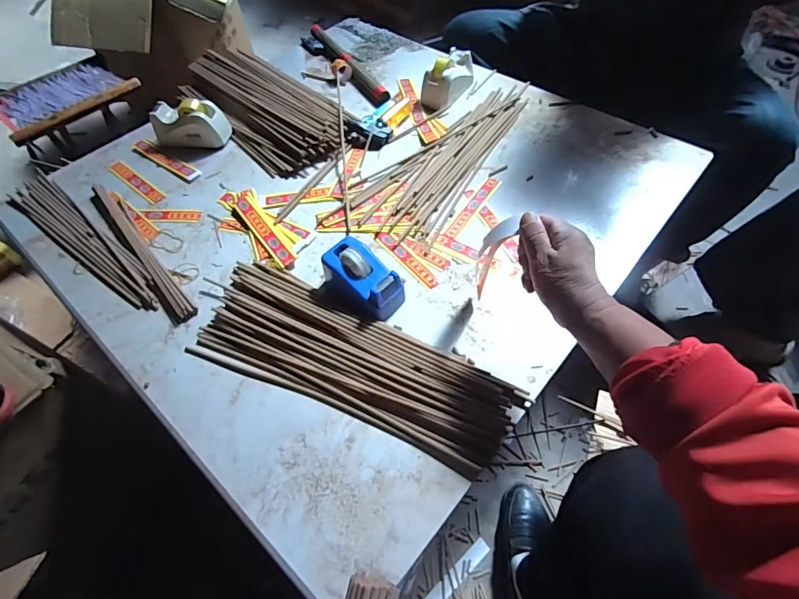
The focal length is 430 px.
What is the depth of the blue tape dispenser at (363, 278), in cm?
52.0
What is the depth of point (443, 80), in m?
0.735
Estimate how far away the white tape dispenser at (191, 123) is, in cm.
71.6
